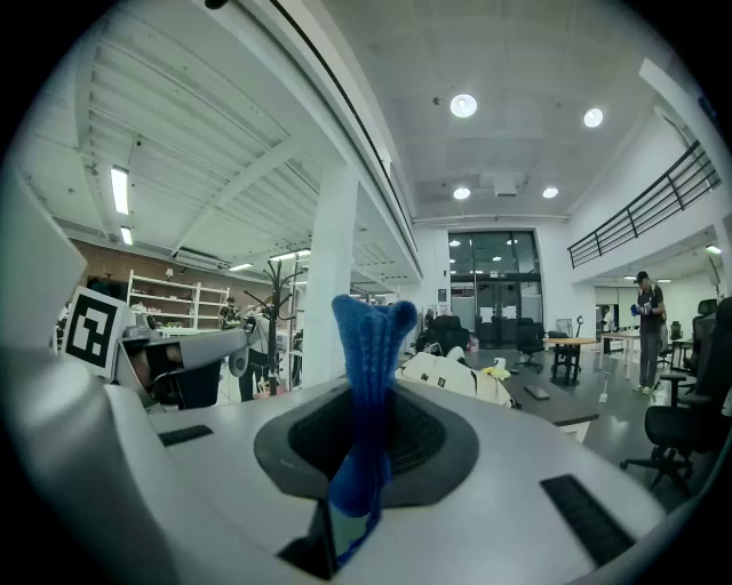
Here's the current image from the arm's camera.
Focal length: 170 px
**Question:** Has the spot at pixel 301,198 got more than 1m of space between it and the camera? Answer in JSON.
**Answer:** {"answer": true}

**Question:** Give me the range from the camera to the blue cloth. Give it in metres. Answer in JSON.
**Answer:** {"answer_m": 0.09}

